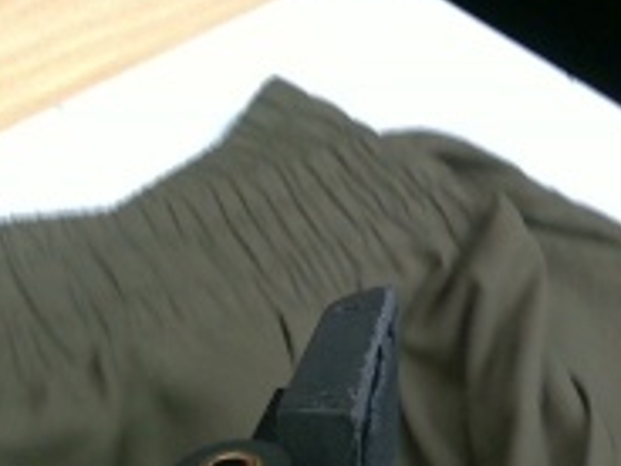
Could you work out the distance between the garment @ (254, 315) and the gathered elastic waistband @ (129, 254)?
4.1 cm
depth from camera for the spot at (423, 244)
24.0 cm
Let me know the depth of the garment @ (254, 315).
21.9 cm
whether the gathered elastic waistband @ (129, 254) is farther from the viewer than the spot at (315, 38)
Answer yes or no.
no
